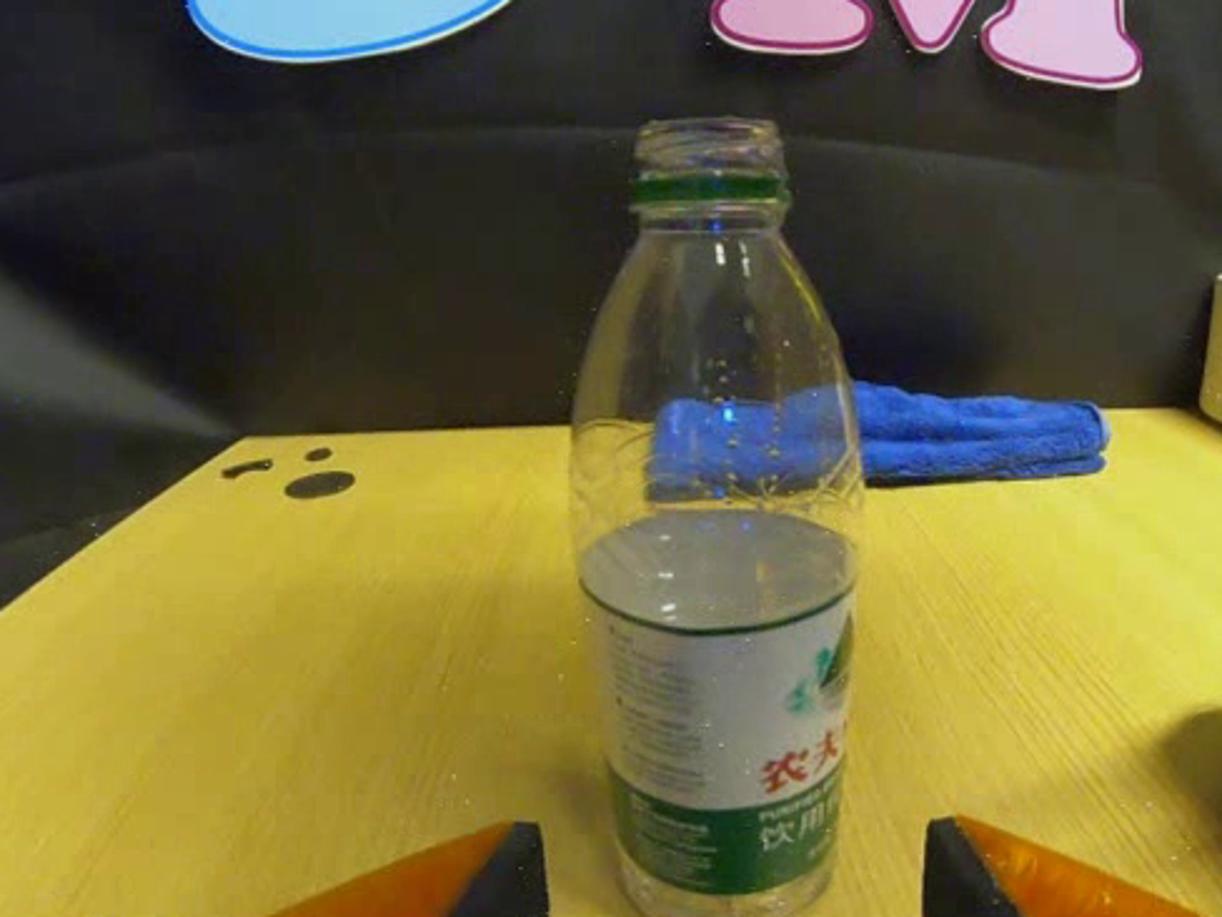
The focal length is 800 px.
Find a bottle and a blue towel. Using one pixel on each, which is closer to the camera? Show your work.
Bottle: pixel (709, 394), depth ≈ 13.3 cm
Blue towel: pixel (932, 437), depth ≈ 53.4 cm
Depths: 13.3 < 53.4
Answer: bottle
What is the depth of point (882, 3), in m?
0.467
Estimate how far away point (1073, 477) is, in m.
0.530
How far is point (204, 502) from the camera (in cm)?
47.7
